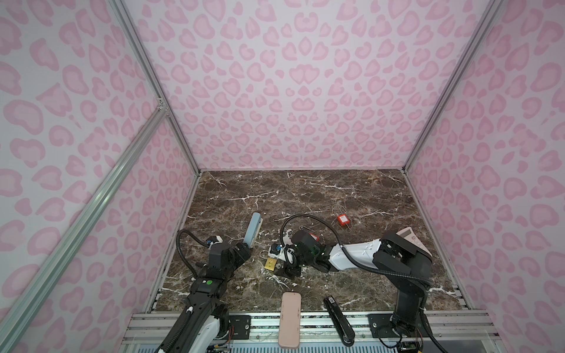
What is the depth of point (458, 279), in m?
0.896
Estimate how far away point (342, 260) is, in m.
0.621
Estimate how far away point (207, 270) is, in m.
0.647
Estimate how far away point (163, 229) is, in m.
0.973
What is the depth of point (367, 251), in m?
0.542
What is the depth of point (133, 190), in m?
0.794
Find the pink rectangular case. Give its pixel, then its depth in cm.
(290, 327), 72.4 cm
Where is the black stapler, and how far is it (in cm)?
(346, 333), 69.0 cm
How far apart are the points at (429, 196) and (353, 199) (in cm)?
37.4
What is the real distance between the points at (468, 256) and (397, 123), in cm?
63.5
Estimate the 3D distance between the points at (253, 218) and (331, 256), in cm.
42.8
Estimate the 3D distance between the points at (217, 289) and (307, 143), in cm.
79.7
